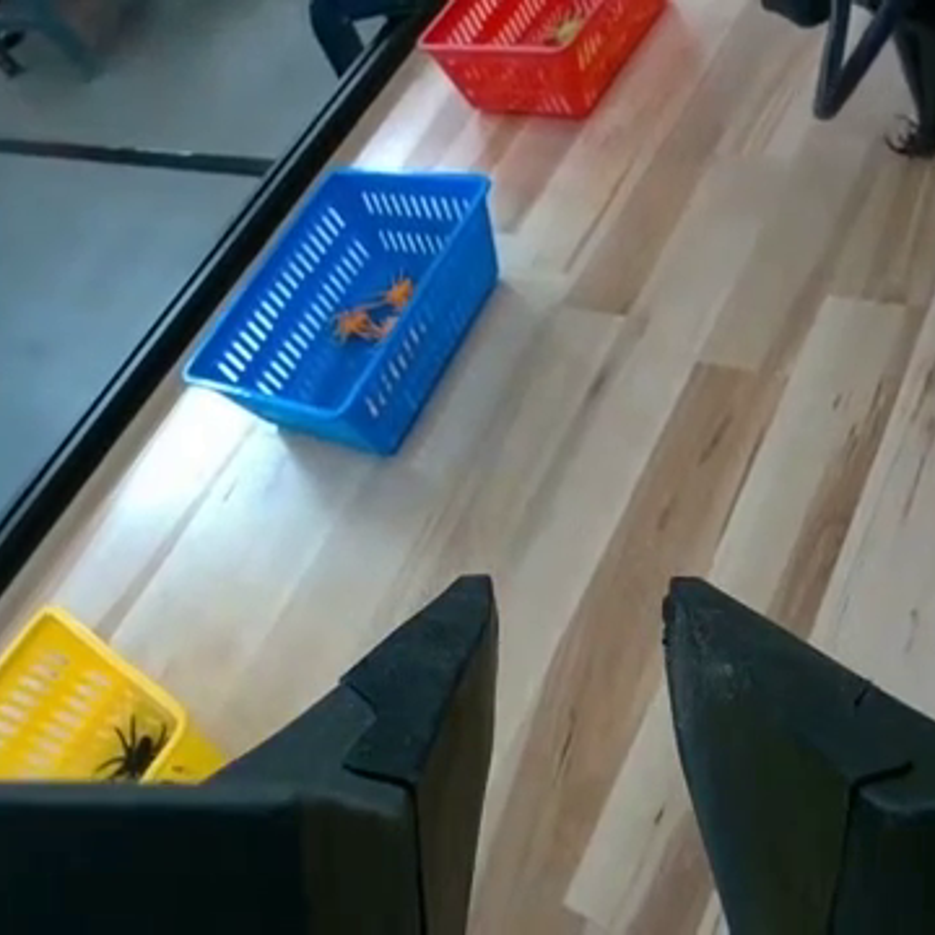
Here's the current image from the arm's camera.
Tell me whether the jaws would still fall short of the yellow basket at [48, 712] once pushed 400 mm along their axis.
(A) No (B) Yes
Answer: A
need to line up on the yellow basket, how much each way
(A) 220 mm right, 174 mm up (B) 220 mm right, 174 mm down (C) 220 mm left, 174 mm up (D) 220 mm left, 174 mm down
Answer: D
